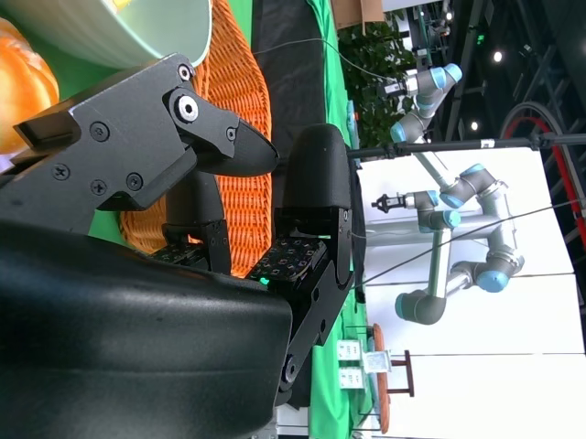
Please estimate how far the surface at (105, 144) lies from the surface at (472, 80). (in centimeters)
726.5 centimeters
What's the camera's distance to the surface at (105, 144)? (in centimeters)
7.6 centimeters
What's the depth of the surface at (174, 156) in this frame? (in centimeters)
9.1 centimeters
Okay, how far behind the surface at (366, 269) does the surface at (472, 80) sit? (in centimeters)
420.0 centimeters
If I'm looking through this camera, how far away is the surface at (11, 187)? (in centimeters)
6.2 centimeters
Need depth of the surface at (244, 152) from the camera. (in centimeters)
12.0 centimeters
